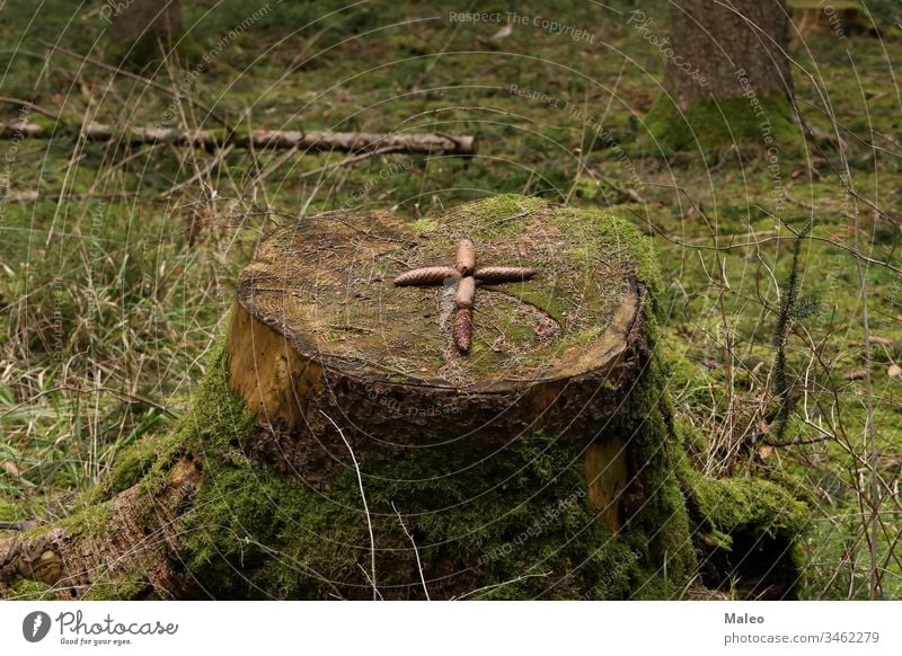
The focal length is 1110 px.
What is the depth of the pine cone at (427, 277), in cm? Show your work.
Edges: (394, 278), (460, 275)
True size ≈ 18.4 cm
Size in pixels = √((460 − 394)² + (278 − 275)²) = 66 px
Depth = focal length × true size ÷ size in pixels = 1110 × 18.4 ÷ 66 = 309.5 cm
